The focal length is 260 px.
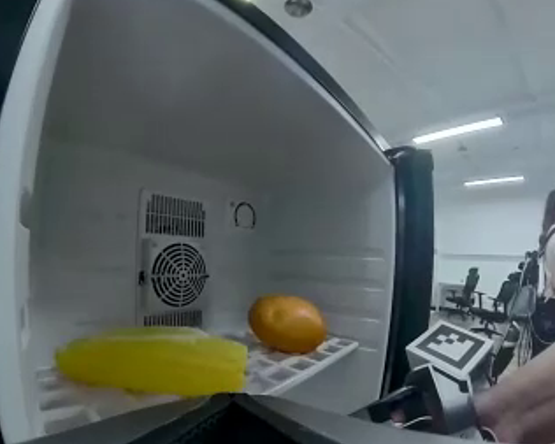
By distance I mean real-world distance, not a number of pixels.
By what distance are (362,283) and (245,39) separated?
311 mm

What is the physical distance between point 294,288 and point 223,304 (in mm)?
114

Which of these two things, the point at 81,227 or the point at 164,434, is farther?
the point at 81,227

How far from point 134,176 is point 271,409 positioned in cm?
28.5

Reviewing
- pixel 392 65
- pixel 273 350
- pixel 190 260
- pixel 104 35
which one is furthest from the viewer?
pixel 392 65

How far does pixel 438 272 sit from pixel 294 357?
6562 millimetres

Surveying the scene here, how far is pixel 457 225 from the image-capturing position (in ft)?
18.016

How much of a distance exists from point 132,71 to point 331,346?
0.347 m

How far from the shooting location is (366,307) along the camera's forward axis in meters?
0.345

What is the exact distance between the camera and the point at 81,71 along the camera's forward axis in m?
0.134

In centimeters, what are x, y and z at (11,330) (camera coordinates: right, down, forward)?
(-7.3, 2.8, 4.7)

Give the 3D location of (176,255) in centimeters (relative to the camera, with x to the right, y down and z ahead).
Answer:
(-12.3, 3.9, 30.5)

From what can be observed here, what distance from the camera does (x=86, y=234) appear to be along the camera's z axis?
0.231 meters

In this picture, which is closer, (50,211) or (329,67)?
(50,211)

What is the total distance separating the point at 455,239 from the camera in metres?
5.502

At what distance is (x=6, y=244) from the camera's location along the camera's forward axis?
0.161 ft

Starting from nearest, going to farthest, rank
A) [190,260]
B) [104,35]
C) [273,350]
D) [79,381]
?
[104,35] < [79,381] < [273,350] < [190,260]

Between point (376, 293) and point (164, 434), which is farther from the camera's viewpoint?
point (376, 293)

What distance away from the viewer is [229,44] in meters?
0.144

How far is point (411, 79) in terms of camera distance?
10.038 feet

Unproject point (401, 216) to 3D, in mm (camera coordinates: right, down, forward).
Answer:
(167, -10, 354)

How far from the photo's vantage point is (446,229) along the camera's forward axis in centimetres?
562.1

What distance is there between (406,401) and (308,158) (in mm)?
266
